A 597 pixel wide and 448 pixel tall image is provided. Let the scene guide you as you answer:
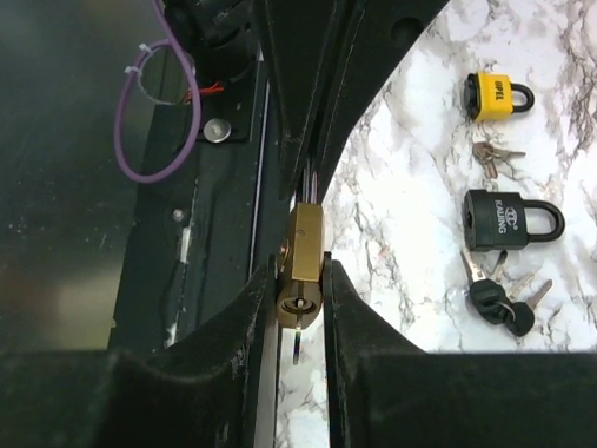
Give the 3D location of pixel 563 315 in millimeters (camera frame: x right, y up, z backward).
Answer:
(233, -80, -394)

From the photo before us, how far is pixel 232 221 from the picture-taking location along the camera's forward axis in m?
0.47

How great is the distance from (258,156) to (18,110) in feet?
0.98

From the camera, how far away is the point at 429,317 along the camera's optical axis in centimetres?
40.8

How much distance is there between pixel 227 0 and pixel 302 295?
1.198ft

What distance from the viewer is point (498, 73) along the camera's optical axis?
0.49 meters

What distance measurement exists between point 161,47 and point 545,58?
0.45 m

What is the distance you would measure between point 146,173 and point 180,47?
135 millimetres

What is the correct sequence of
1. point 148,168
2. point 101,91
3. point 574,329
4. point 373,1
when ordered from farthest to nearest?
point 101,91 > point 148,168 > point 574,329 > point 373,1

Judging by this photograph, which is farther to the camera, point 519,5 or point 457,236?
point 519,5

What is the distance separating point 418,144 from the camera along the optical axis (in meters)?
0.47

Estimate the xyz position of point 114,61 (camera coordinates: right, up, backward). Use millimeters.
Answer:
(-221, 195, -560)

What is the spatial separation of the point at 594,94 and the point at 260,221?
0.38m

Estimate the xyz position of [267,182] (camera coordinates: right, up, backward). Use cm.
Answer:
(-3.1, 4.3, -48.1)

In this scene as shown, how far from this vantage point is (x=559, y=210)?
0.43 metres

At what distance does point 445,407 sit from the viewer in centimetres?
3.2

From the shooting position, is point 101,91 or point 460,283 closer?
point 460,283

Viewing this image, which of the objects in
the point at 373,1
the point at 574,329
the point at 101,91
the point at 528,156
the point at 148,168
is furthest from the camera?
the point at 101,91

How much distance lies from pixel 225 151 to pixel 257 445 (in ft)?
1.41

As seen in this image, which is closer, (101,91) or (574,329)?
(574,329)

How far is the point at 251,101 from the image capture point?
1.667 ft

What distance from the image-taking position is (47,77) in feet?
1.85

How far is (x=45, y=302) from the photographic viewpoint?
1.498ft
